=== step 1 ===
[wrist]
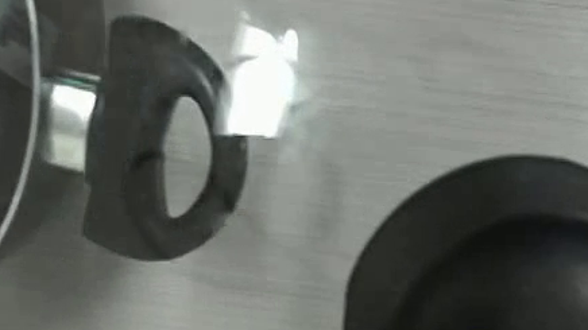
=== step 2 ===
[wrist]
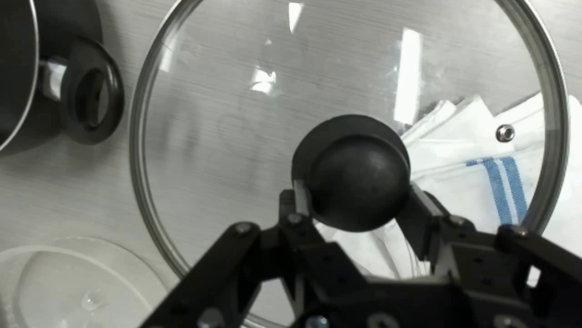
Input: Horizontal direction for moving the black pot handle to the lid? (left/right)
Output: right
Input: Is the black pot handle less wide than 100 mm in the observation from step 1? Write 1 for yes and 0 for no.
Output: 1
